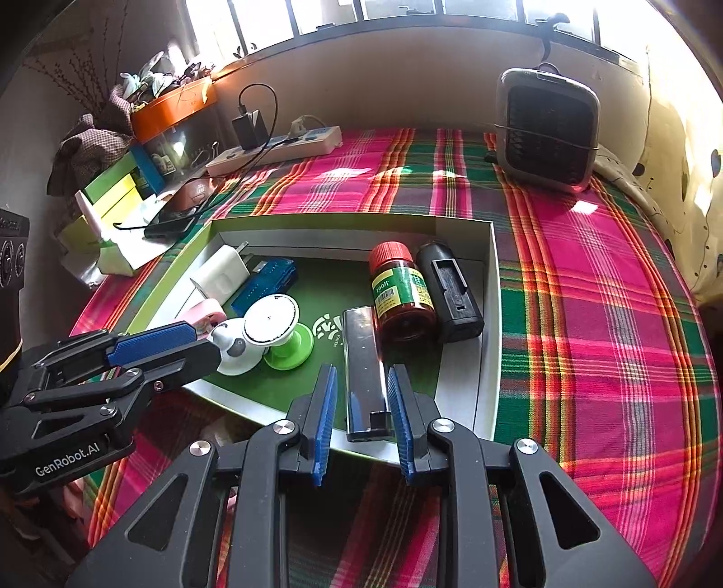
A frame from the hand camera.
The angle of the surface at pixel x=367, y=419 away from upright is 88°.
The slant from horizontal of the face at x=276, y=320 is 0°.
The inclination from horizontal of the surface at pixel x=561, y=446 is 0°.
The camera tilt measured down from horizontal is 49°.
